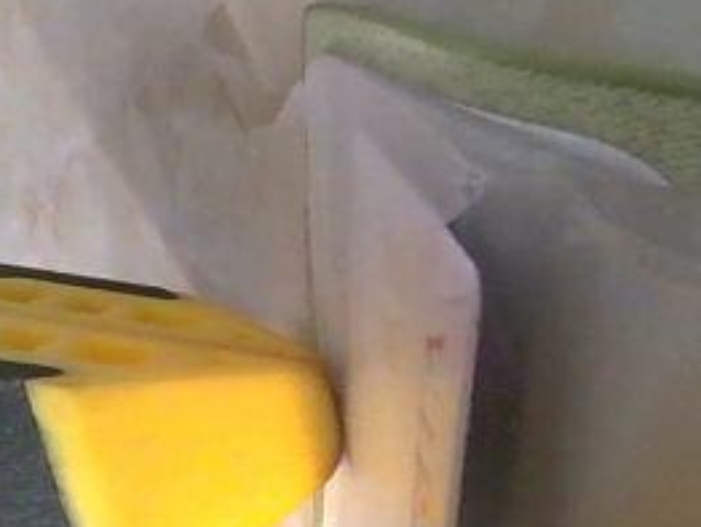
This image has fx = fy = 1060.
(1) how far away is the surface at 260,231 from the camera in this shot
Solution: 167 millimeters.
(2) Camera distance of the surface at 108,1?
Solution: 205 millimeters.
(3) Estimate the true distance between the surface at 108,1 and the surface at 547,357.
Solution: 134 millimeters.
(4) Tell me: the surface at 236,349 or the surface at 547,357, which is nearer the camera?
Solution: The surface at 547,357.
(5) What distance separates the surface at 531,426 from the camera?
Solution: 110 millimeters.
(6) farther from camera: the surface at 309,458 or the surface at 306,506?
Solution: The surface at 306,506.
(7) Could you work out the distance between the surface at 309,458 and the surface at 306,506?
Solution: 39 millimeters.
